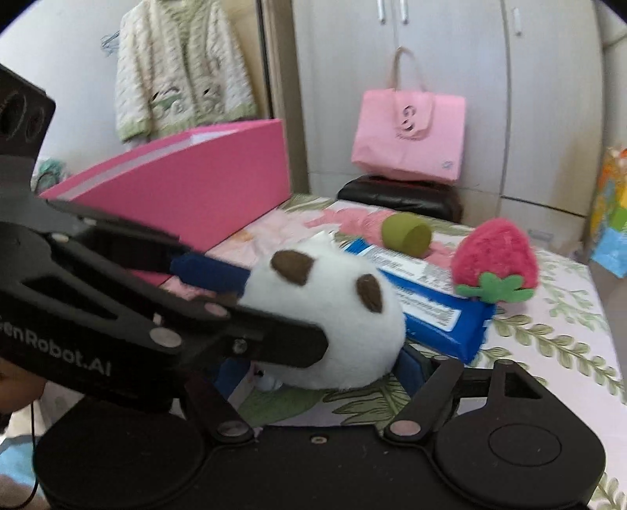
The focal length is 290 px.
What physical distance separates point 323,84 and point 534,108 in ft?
2.261

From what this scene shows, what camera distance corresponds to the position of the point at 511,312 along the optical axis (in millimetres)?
182

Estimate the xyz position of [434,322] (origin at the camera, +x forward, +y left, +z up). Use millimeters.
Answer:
(160, -68, -26)

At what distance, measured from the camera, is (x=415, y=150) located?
2.328ft

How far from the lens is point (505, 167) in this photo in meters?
0.723

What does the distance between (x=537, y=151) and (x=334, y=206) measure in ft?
2.518

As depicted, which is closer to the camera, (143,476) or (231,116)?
(143,476)

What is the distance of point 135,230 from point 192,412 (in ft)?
0.331

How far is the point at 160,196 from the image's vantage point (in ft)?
0.718

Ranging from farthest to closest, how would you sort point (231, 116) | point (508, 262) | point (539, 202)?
point (231, 116) > point (539, 202) > point (508, 262)

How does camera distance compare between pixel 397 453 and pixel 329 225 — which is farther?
pixel 329 225

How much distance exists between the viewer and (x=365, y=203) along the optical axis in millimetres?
790

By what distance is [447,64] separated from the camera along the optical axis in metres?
0.625

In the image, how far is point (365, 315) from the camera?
113mm

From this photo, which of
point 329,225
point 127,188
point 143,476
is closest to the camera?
point 143,476

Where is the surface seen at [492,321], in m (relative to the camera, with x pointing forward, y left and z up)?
(0.178, -0.123, -0.030)

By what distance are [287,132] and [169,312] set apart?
1.239 m

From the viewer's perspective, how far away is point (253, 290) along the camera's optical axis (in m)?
0.117

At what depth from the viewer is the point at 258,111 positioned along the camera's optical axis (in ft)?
3.500

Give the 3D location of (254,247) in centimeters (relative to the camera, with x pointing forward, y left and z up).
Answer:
(28.6, 6.2, 3.1)

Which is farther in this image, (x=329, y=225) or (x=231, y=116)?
(x=231, y=116)

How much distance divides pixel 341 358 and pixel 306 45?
105.1 cm

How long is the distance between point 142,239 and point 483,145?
36.43 inches
